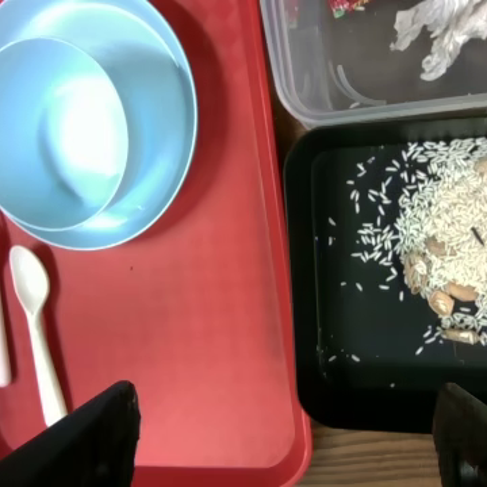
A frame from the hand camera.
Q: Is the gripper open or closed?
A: The gripper is open, with its two fingers wide apart.
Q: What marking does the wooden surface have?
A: It has a brown wood grain running across it.
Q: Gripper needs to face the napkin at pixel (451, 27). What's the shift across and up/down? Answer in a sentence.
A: I'd say 9.0 centimetres to the right and 7.9 centimetres up.
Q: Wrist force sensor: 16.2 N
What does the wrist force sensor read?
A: 16.2 N
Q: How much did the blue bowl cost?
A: Can't tell from a photo.
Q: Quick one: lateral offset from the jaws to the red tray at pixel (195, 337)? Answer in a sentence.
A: It comes to 6.9 centimetres to the left.
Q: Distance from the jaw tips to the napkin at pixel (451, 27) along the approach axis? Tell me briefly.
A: Something like 19.6 centimetres.
